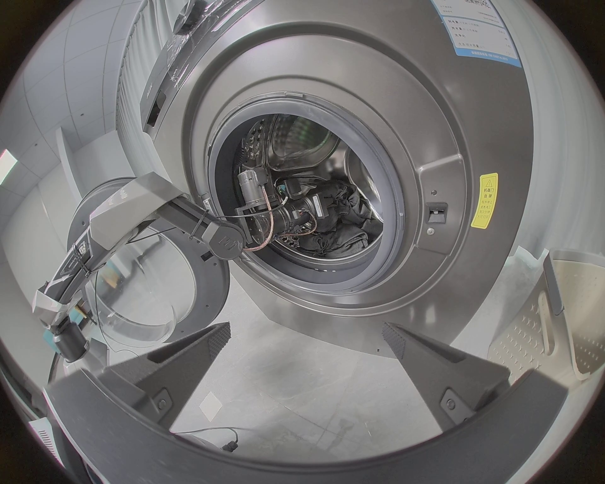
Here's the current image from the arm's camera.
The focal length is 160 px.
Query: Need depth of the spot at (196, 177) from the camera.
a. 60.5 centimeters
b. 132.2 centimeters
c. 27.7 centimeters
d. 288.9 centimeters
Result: c
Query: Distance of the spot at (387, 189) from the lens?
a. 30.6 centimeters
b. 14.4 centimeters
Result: b
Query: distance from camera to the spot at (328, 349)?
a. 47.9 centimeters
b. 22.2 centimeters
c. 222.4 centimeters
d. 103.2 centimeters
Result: a
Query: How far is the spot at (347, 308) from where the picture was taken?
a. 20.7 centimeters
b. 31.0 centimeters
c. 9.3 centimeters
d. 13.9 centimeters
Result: b
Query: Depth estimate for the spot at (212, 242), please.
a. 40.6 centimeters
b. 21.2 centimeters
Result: b
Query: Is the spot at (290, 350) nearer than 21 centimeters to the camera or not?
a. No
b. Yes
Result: a
